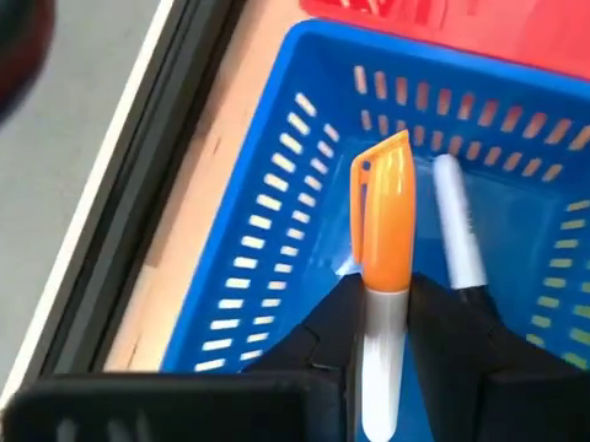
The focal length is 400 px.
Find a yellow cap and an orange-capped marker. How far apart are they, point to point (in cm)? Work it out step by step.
Yellow cap: at (382, 220), depth: about 9.5 cm
Orange-capped marker: at (382, 166), depth: about 9.5 cm
Difference in the image plane: about 1.3 cm
Depth difference = 9.5 - 9.5 = 0.0 cm
Distance = sqrt(difference in the image plane^2 + depth difference^2) = sqrt(1.3^2 + 0.0^2) = 1.3 cm
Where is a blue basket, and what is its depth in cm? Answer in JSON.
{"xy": [577, 149], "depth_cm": 12.2}
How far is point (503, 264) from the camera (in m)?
0.151
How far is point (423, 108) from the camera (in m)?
0.132
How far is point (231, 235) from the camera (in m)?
0.119
